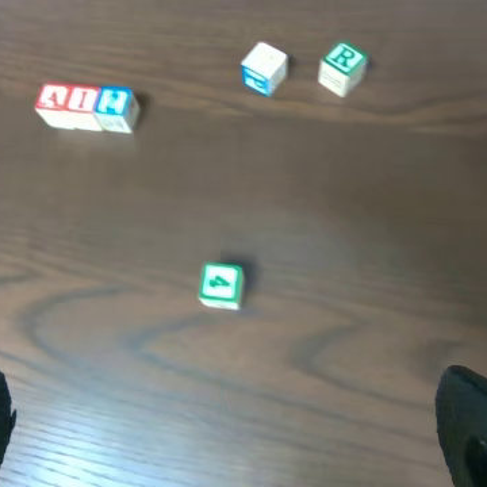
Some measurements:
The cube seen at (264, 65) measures 4 centimeters across.
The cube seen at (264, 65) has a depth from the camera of 40 centimeters.
